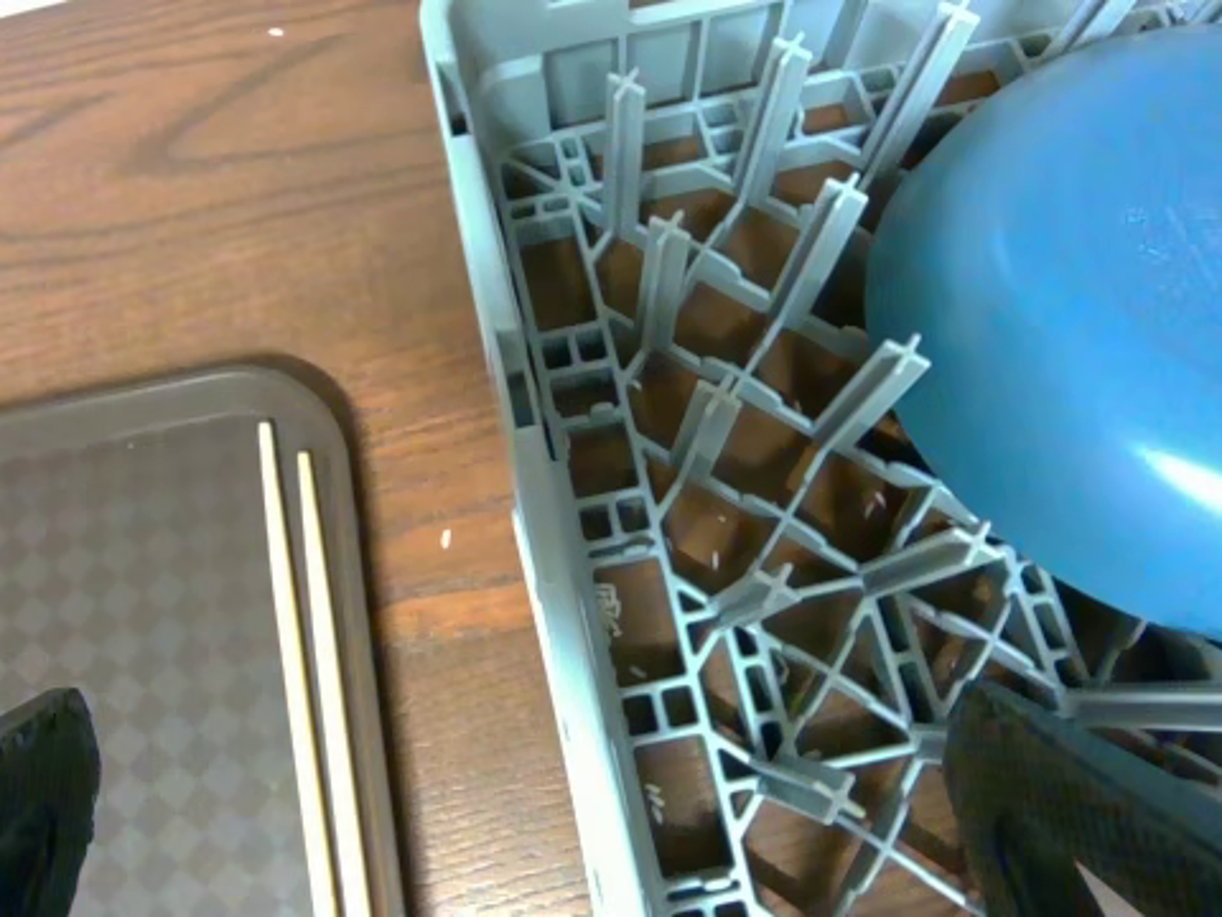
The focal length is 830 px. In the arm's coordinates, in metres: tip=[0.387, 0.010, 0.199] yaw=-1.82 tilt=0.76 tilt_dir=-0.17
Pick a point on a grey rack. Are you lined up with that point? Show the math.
Grey rack: pixel (739, 508)
Going straight down, the gripper lands at: (564, 746)
Offset right in the image ≈ 0.062 m
Offset up in the image ≈ 0.082 m
Image right, in the arm's axes = (cos(yaw), sin(yaw)) = (cos(-1.82), sin(-1.82)) = (-0.247, -0.969)
Image up, in the arm's axes = (-sin(yaw), cos(yaw)) = (0.969, -0.247)
Move = offset right * image right + offset up * image up = 0.062 * (-0.247, -0.969) + 0.082 * (0.969, -0.247) = (0.064, -0.080) m
Target = tip + move = (0.387, 0.010) + (0.064, -0.080) = (0.451, -0.070) m
Distance to move = sqrt(0.064^2 + (-0.080)^2) = 0.102 m
Lined up (within 0.02 m)? 0.102 >= 0.02, so no
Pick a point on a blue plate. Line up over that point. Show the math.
Blue plate: pixel (1149, 334)
Going straight down, the gripper lands at: (564, 746)
Offset right in the image ≈ 0.151 m
Offset up in the image ≈ 0.099 m
Image right, in the arm's axes = (cos(yaw), sin(yaw)) = (cos(-1.82), sin(-1.82)) = (-0.247, -0.969)
Image up, in the arm's axes = (-sin(yaw), cos(yaw)) = (0.969, -0.247)
Move = offset right * image right + offset up * image up = 0.151 * (-0.247, -0.969) + 0.099 * (0.969, -0.247) = (0.059, -0.171) m
Target = tip + move = (0.387, 0.010) + (0.059, -0.171) = (0.446, -0.161) m
Distance to move = sqrt(0.059^2 + (-0.171)^2) = 0.181 m
Lined up to begin with (within 0.02 m)? 0.181 >= 0.02, so no
